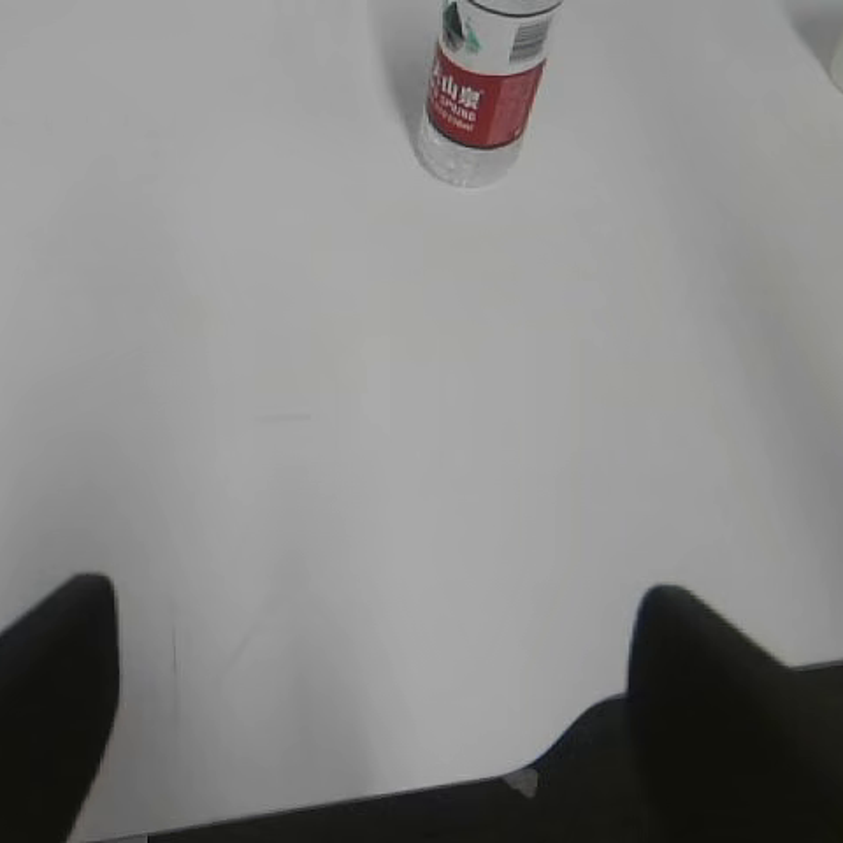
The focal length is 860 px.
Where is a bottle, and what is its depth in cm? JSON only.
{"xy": [490, 60], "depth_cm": 44.1}
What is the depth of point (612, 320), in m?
0.47
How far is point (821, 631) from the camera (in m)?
0.39
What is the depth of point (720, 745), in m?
0.09
